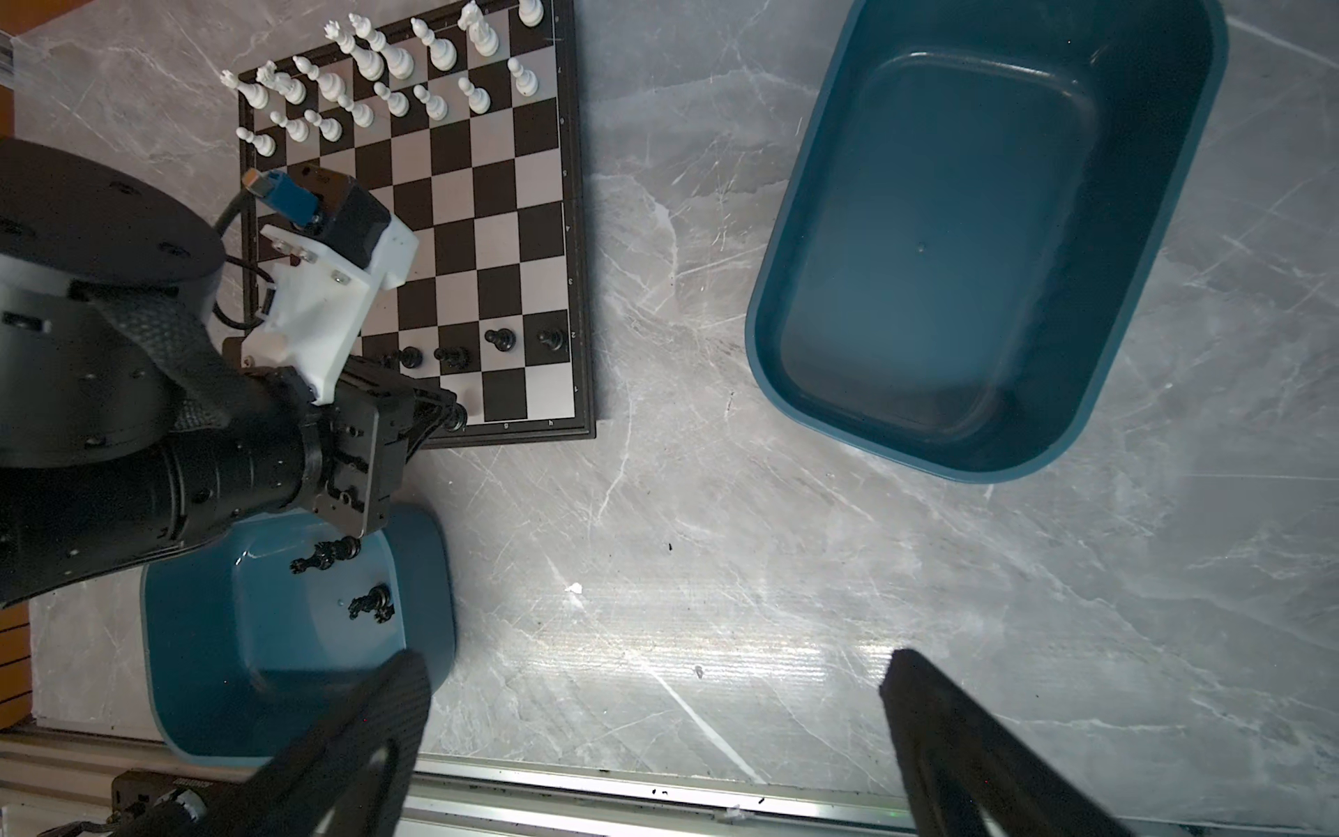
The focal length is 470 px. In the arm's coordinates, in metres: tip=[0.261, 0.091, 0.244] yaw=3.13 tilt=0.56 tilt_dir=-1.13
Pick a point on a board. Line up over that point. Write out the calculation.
Board: at (476, 178)
Where the gripper would land: (741, 497)
Offset right in the picture ≈ -0.190 m
Offset up in the picture ≈ 0.218 m
Picture right, in the arm's axes = (cos(yaw), sin(yaw)) = (cos(3.13), sin(3.13)) = (-1.000, 0.012)
Picture up, in the arm's axes = (-sin(yaw), cos(yaw)) = (-0.012, -1.000)
Move = offset right × picture right + offset up × picture up = -0.190 × (-1.000, 0.012) + 0.218 × (-0.012, -1.000) = (0.187, -0.220) m
Goal = tip + move = (0.261, 0.091) + (0.187, -0.220) = (0.448, -0.129) m
Distance to move = √(0.187² + (-0.220)²) = 0.289 m
Lined up already (within 0.02 m)? 0.289 ≥ 0.02, so no
